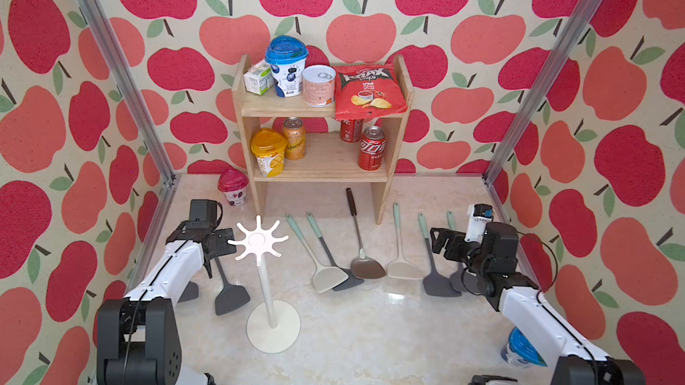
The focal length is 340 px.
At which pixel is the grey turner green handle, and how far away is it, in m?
(437, 286), 0.925 m
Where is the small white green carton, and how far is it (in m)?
(259, 79), 0.784 m
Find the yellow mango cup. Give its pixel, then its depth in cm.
(268, 145), 86.6 cm
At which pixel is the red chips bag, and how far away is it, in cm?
(361, 92), 76.0 cm
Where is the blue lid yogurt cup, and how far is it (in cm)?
(287, 55), 75.0 cm
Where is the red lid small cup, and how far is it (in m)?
(233, 182), 1.086 m
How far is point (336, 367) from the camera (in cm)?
82.4
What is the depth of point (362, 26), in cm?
89.1
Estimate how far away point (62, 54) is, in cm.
73.5
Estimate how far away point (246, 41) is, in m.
0.912
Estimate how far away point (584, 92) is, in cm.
85.2
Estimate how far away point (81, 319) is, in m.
0.804
